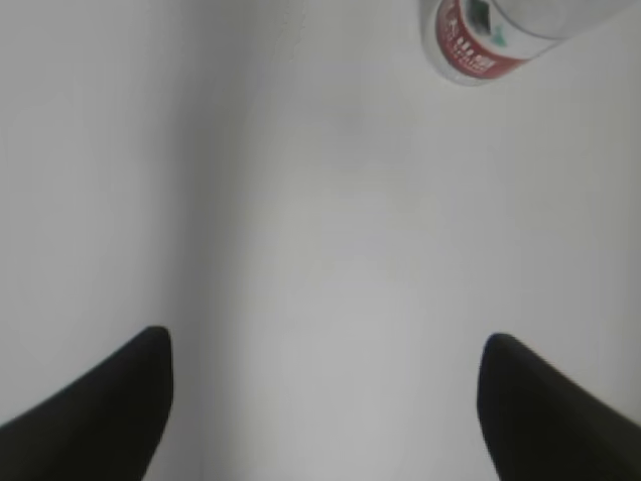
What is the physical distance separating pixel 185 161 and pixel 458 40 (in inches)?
7.68

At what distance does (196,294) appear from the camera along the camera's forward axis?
355 mm

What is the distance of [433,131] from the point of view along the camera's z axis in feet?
1.14

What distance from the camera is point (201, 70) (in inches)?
13.50

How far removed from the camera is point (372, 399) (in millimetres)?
360

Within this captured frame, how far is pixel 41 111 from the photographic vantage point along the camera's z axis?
0.34 metres

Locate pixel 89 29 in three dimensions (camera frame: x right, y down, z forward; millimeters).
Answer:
(-160, -146, 341)

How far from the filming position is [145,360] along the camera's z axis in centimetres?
9.9

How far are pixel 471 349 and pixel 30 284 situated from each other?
0.32 m

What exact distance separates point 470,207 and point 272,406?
7.87 inches

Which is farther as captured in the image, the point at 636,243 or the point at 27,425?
the point at 636,243

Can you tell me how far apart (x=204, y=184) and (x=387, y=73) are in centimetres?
15.0

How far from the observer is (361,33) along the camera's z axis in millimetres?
341

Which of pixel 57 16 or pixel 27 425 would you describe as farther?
pixel 57 16

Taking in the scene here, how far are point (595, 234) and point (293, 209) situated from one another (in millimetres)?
212

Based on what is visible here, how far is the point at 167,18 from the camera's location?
34.0 cm

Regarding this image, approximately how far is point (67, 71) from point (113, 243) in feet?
0.41

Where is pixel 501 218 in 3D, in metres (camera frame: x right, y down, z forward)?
(0.128, -0.016, 0.350)

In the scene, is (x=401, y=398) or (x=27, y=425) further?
(x=401, y=398)

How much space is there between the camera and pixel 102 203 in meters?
0.35

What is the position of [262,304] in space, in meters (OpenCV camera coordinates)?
(-0.041, 0.045, 0.355)
